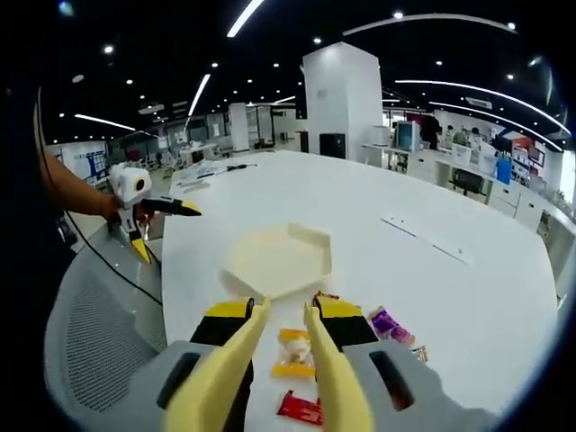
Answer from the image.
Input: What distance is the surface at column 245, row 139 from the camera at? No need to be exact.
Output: roughly 604 cm
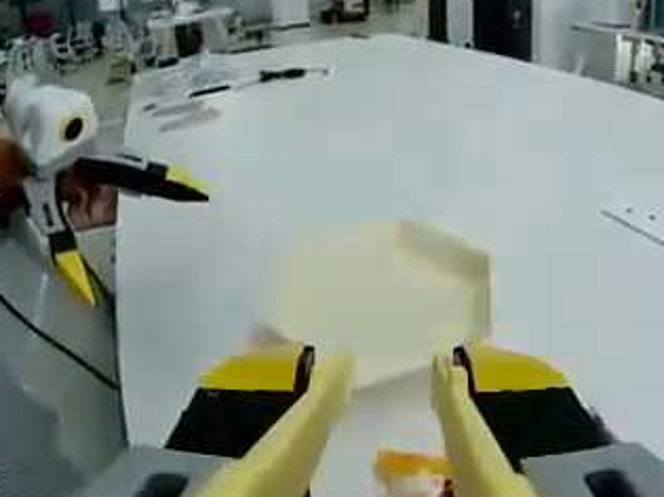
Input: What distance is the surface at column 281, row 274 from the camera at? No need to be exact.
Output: roughly 43 cm
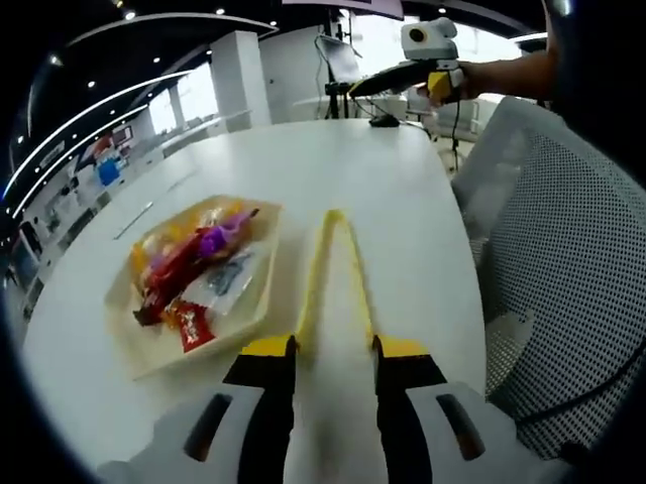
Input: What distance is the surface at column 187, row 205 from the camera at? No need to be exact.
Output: roughly 30 cm
